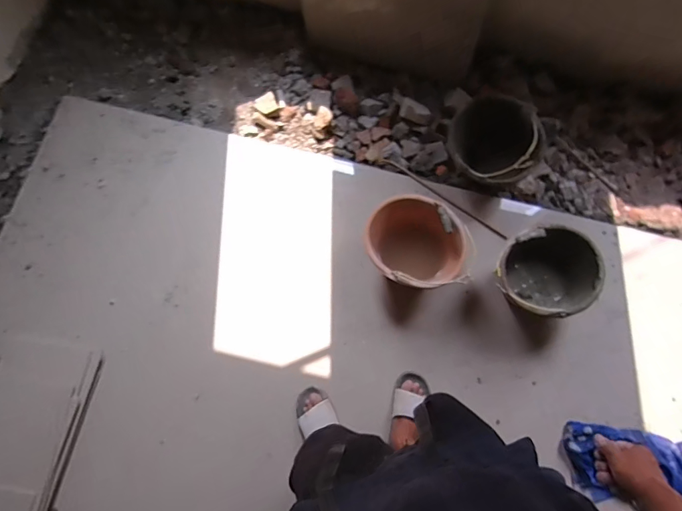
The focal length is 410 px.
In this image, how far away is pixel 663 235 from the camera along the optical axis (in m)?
1.259

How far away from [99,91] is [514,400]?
172.7 cm

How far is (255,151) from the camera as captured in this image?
1.430m

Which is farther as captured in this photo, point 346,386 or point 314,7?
point 314,7

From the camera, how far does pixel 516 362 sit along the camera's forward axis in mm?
1204

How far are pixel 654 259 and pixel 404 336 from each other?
0.844m

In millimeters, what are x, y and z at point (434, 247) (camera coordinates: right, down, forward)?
(269, -22, 1147)

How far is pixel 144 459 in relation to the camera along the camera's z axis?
49.10 inches

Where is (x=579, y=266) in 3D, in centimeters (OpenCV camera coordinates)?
(68.9, 3.2, 112.2)

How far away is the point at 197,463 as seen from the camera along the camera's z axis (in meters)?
1.244

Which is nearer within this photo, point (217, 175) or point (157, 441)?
point (157, 441)

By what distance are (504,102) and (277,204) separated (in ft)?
2.560

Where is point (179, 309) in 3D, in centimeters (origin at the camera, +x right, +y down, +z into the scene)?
(-49.6, 16.8, 133.6)

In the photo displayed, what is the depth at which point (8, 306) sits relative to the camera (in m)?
1.348

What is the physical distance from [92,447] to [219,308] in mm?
509

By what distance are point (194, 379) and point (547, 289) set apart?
111.2cm

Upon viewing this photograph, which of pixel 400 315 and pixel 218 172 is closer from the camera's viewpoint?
pixel 400 315

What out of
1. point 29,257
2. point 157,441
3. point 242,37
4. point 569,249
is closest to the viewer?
point 569,249

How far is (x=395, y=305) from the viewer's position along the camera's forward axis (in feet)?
4.170

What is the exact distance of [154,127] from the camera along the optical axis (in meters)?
1.484

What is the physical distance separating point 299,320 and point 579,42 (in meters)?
1.462

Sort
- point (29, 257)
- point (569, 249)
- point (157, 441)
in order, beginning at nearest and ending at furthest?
point (569, 249) < point (157, 441) < point (29, 257)

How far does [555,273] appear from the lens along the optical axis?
1176mm
